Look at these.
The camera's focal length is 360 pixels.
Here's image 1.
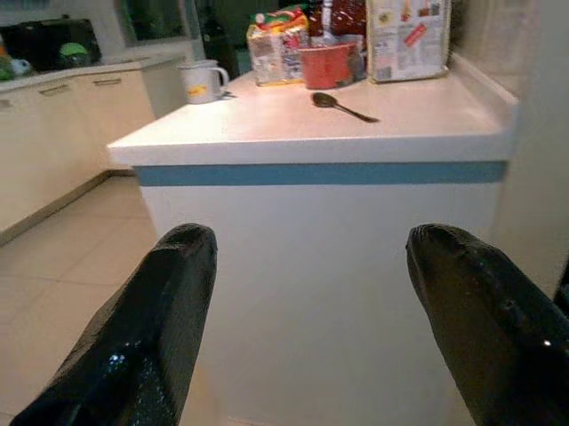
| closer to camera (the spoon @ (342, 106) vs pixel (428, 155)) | pixel (428, 155) |
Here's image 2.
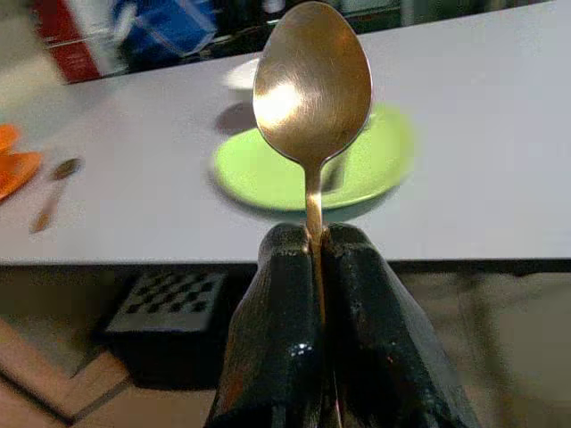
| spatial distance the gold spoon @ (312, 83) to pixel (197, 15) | 99 centimeters |
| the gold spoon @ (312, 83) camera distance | 12 centimeters |
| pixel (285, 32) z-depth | 12 centimeters |
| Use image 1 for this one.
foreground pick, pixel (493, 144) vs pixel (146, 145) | pixel (493, 144) |
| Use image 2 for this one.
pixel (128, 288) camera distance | 97 centimeters |
